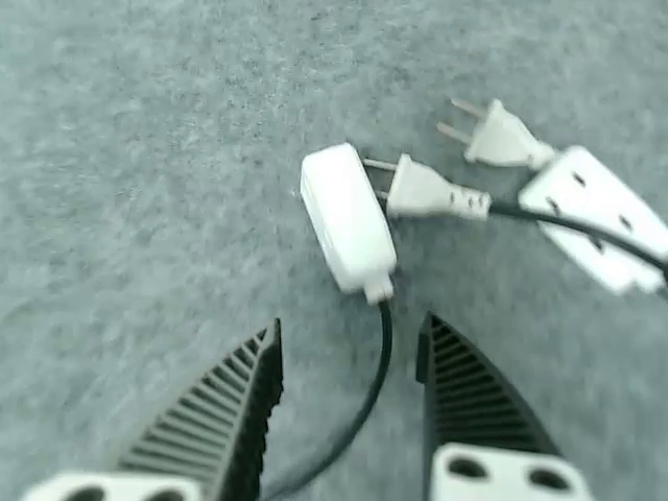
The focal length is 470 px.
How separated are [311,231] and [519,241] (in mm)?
68

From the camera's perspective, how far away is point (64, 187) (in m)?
0.158

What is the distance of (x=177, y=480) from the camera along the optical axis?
7.5cm

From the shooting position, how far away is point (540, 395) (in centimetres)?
15.5

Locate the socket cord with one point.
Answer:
(375,387)

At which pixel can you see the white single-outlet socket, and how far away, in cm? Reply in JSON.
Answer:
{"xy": [347, 219], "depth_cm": 14.7}

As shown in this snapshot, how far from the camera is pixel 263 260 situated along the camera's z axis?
158mm

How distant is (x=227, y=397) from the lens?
0.094 metres

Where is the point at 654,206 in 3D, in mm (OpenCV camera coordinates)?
(109, -14, 156)

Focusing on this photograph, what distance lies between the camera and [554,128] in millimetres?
154

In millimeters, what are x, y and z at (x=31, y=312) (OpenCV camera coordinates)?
(-96, 21, 157)

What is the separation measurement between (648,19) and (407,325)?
0.128m

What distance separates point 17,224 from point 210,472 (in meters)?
0.124

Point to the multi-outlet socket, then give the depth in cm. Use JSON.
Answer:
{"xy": [590, 214], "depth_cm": 15.3}

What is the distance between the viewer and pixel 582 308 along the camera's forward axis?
6.08 inches

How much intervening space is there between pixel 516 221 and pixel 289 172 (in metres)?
0.077

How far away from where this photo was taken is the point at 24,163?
0.159 meters
